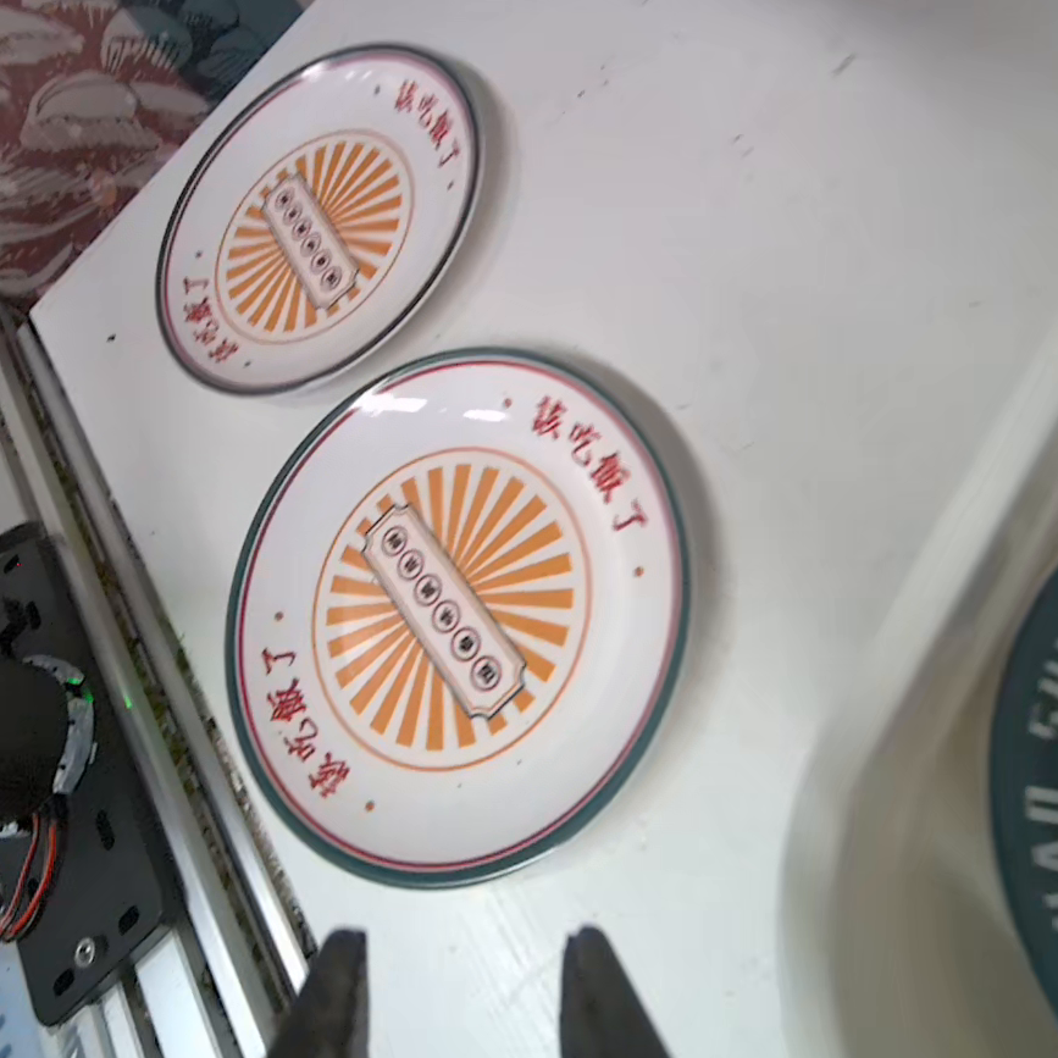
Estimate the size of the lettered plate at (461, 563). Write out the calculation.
Actual size ≈ 18.2 cm
Opposite edges: (451, 884), (463, 352)
Size in the image = √((463 − 451)² + (884 − 352)²) = 532 px
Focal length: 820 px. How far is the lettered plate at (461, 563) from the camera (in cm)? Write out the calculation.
Depth = focal length × actual size / size in the image = 820 × 18.2 / 532 = 28.1 cm
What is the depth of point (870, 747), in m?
0.153
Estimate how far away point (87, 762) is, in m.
0.343
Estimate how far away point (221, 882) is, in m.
0.316
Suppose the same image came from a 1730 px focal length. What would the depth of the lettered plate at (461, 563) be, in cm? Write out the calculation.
Depth = focal length × actual size / size in the image = 1730 × 18.2 / 532 = 59.2 cm
